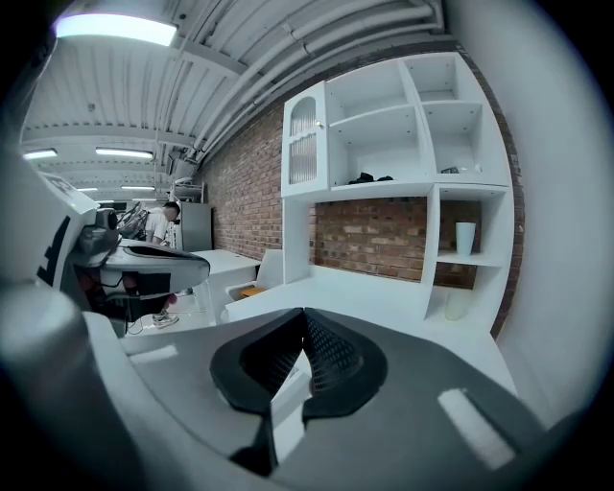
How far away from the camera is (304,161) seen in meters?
0.70

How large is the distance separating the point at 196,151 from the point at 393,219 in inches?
146.30

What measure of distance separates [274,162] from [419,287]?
149.9cm

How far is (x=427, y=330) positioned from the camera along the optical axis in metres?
0.37

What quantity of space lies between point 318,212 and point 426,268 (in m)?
0.76

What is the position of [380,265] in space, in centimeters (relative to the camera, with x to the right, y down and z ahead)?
(45.6, 15.1, 80.2)

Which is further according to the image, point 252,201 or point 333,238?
point 252,201

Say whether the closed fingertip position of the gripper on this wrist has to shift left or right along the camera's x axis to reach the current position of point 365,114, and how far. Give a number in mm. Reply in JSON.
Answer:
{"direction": "right", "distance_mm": 268}

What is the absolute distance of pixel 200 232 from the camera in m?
2.24

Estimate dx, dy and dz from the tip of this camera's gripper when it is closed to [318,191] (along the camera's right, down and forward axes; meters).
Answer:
(0.071, -0.279, 0.545)

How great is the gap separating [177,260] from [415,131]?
2.962 ft

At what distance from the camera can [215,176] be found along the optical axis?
2.36 meters

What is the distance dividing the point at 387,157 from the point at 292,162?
1.708 feet

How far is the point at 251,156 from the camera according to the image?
1562 millimetres

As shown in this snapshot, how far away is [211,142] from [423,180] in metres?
3.04

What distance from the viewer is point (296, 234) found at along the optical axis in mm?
910

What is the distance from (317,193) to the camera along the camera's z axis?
2.244 feet

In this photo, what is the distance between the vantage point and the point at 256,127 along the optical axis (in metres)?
1.50

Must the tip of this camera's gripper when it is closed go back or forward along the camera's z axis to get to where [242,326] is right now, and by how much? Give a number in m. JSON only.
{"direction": "back", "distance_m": 0.032}

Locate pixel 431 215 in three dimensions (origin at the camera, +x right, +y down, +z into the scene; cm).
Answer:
(50.9, -9.9, 46.8)

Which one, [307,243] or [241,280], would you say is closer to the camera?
[307,243]

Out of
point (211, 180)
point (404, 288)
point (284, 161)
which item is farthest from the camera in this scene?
point (211, 180)

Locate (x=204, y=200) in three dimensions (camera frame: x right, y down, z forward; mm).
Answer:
(-2225, -876, 2824)

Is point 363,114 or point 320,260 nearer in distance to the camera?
point 363,114

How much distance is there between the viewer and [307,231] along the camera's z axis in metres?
0.99

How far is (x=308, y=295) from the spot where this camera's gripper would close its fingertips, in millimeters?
654

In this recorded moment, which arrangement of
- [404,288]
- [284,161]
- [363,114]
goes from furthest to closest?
[284,161] > [404,288] > [363,114]
